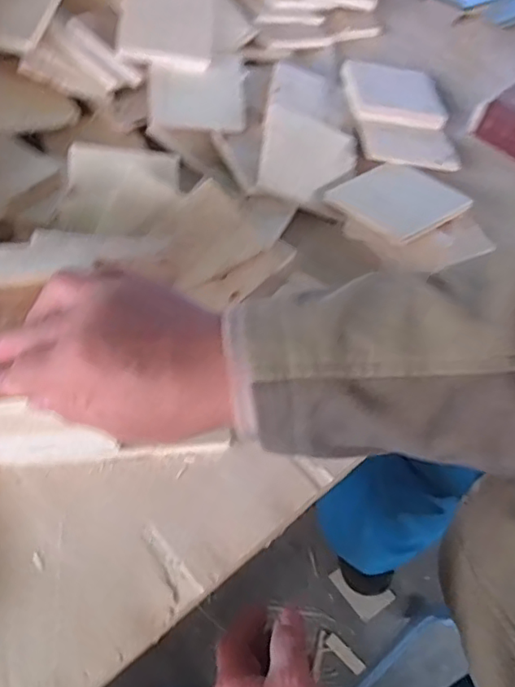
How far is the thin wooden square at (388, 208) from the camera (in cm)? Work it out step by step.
Endpoints: (324, 194), (471, 205)
Physical size ≈ 13.7 cm
Apparent size = sqrt((471 - 324)^2 + (205 - 194)^2) = 147 px
Focal length ≈ 590 px
Distance = focal length * physical size / apparent size = 590 * 13.7 / 147 = 55.0 cm
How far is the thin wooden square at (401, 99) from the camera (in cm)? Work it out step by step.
Endpoints: (343, 88), (442, 102)
Physical size ≈ 10.7 cm
Apparent size = sqrt((442 - 343)^2 + (102 - 88)^2) = 100 px
Distance = focal length * physical size / apparent size = 590 * 10.7 / 100 = 63.1 cm
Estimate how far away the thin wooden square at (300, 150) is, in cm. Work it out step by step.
Endpoints: (262, 129), (356, 164)
Physical size ≈ 9.6 cm
Apparent size = sqrt((356 - 262)^2 + (164 - 129)^2) = 100 px
Distance = focal length * physical size / apparent size = 590 * 9.6 / 100 = 56.6 cm
